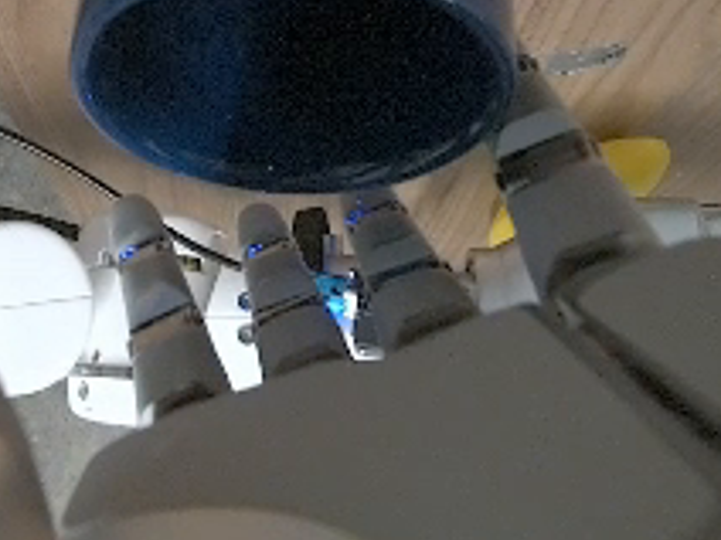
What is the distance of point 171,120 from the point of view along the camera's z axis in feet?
0.54

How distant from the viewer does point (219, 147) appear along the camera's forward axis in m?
0.17

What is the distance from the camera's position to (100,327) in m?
0.31

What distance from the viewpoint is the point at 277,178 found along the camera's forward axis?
0.577ft

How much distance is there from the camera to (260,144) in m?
0.18

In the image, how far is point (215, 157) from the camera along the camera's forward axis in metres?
0.17

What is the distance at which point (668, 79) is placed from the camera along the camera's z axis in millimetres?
338

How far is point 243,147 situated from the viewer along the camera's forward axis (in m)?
0.17

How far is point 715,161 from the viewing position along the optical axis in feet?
1.33
